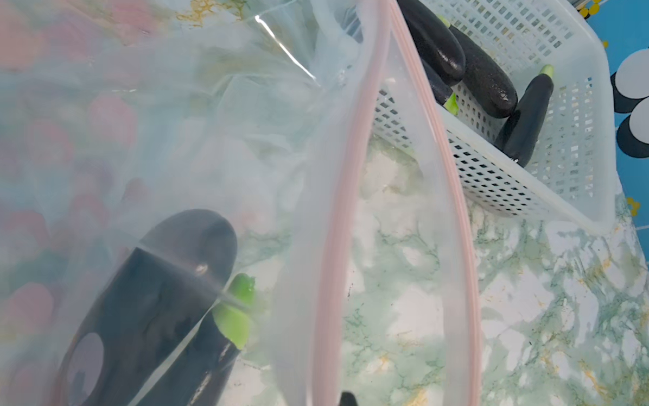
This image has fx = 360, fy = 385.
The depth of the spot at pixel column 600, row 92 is 43 centimetres.
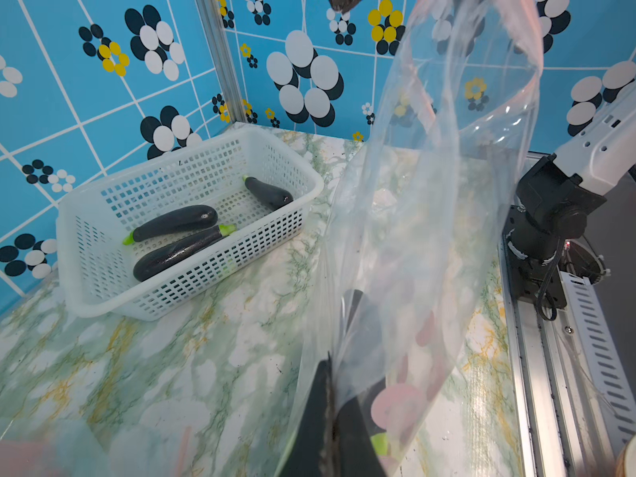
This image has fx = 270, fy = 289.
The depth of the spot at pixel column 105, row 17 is 48 centimetres.
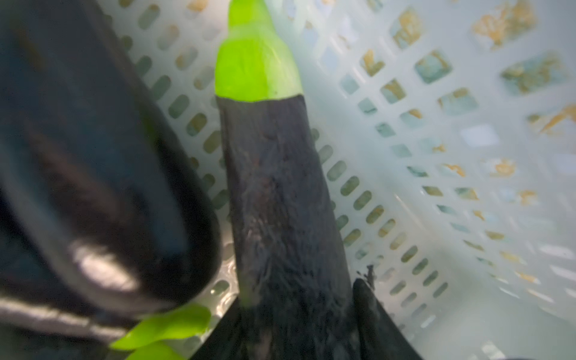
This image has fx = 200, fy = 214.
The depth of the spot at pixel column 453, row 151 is 7 centimetres.
